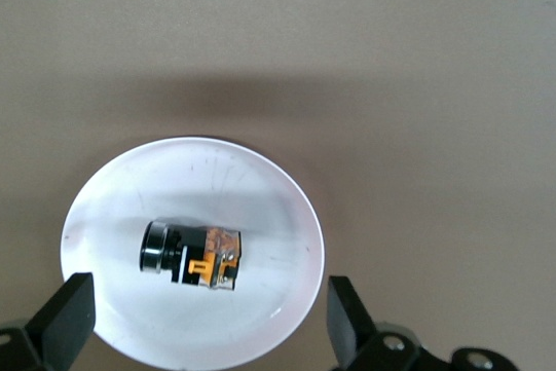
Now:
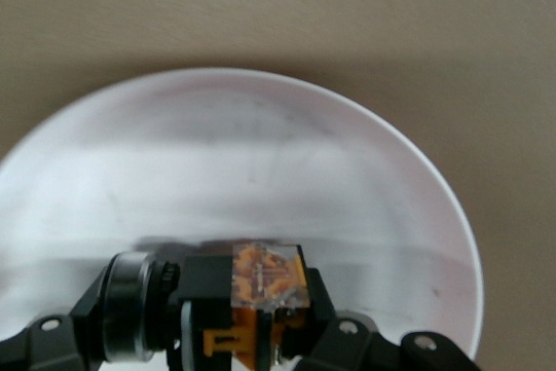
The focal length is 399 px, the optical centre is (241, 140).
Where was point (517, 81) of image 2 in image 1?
[347, 142]
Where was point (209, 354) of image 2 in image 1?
[190, 272]
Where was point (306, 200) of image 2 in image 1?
[241, 199]
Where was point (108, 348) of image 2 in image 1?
[140, 267]
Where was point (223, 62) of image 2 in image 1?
[199, 128]
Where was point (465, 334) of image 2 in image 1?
[318, 269]
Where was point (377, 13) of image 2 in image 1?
[277, 108]
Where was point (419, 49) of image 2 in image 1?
[298, 126]
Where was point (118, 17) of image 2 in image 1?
[147, 105]
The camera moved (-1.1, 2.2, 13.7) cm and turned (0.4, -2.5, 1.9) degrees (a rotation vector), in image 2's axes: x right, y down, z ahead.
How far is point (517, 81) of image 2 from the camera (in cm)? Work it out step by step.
Same point in image 1: (347, 142)
Lens distortion: small
Without the rotation = (347, 142) rotated by (-0.4, 2.5, -1.9) degrees = (366, 141)
Parallax in x = 366 - 517 = -151 px
Pixels from centre = 366 - 241 = 125 px
Depth = (focal length * move right - pixels from centre * move ahead) / parallax = (399 * (-1.1) - 125 * 13.7) / (-151) = (-438.9 - 1712.5) / (-151) = -2151.4 / (-151) = 14.2 cm
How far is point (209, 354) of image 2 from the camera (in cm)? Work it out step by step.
Same point in image 1: (190, 272)
Lens distortion: small
Without the rotation = (190, 272) rotated by (-0.4, 2.5, -1.9) degrees = (212, 276)
Parallax in y = 276 - 354 = -78 px
Pixels from centre = 276 - 140 = 136 px
Depth = (focal length * move down - pixels from centre * move ahead) / parallax = (399 * 2.2 - 136 * 13.7) / (-78) = (877.8 - 1863.2) / (-78) = -985.4 / (-78) = 12.6 cm
